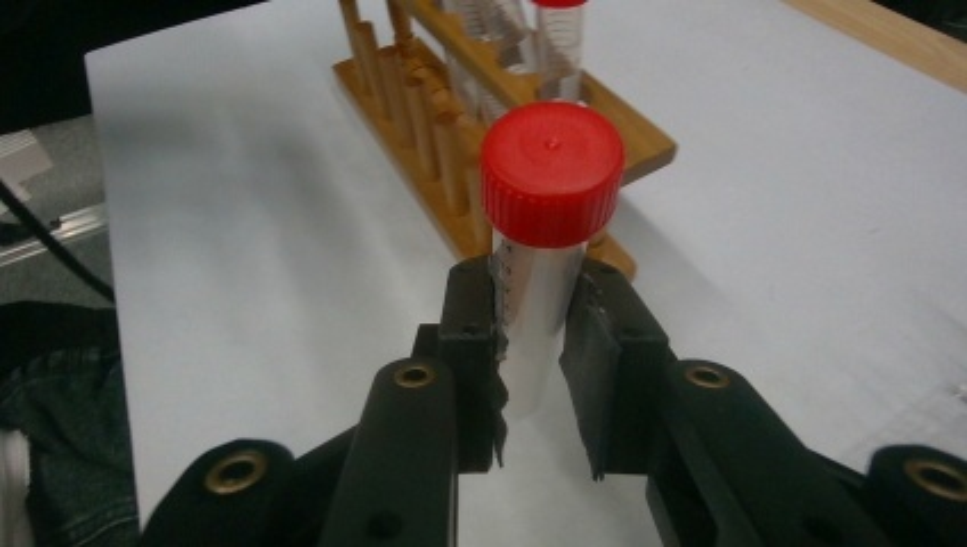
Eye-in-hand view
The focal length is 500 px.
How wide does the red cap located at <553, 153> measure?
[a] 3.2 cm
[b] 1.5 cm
b
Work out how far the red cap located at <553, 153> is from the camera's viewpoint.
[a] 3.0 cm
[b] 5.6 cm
b
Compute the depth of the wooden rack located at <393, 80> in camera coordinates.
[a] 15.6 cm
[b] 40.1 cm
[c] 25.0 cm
c
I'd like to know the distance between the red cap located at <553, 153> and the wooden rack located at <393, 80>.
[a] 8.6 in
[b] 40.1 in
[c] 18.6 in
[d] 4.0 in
a
